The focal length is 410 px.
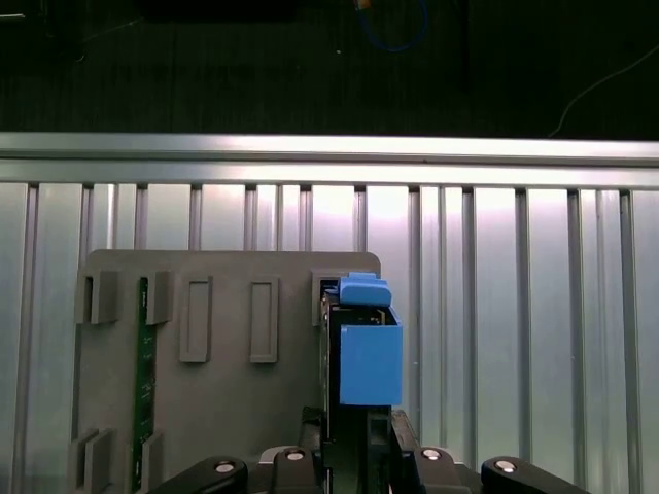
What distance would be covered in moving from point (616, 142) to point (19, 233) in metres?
0.443

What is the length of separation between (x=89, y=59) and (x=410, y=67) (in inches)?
34.92

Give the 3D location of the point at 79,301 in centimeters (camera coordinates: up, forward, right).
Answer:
(-3.1, 25.8, -16.0)

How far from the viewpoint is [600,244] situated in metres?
0.302

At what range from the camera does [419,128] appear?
111.9 cm

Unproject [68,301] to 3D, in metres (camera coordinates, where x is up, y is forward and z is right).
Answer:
(-0.035, 0.287, -0.186)

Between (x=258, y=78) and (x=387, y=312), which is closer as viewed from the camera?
(x=387, y=312)

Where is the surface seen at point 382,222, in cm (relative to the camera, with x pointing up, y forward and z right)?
(2.1, 29.7, 3.8)

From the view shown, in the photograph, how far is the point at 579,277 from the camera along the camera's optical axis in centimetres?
29.9

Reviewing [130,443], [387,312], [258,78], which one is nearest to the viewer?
[387,312]

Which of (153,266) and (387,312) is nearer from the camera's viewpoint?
(387,312)

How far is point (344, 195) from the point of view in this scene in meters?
0.298

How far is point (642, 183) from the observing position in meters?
0.303

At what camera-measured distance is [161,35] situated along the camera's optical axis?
3.651 ft

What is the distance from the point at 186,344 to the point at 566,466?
283mm

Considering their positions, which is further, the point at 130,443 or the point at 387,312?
the point at 130,443

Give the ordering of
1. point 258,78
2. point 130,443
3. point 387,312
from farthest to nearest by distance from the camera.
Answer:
point 258,78 > point 130,443 > point 387,312

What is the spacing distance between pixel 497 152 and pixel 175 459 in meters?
0.316

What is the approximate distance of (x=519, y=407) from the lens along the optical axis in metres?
0.292

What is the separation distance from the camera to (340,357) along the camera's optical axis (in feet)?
0.420

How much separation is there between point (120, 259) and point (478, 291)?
255 mm

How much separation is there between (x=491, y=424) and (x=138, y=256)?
0.278m

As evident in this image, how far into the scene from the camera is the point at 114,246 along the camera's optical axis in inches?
11.38
